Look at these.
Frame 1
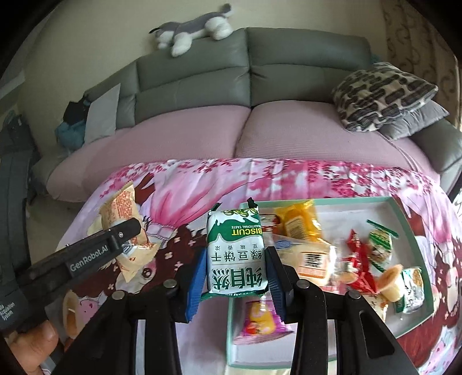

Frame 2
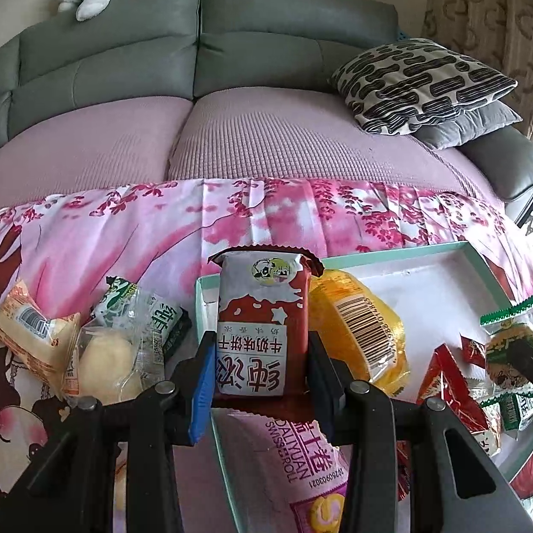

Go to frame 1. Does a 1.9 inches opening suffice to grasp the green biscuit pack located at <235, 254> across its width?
yes

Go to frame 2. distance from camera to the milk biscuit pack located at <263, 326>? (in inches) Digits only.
4

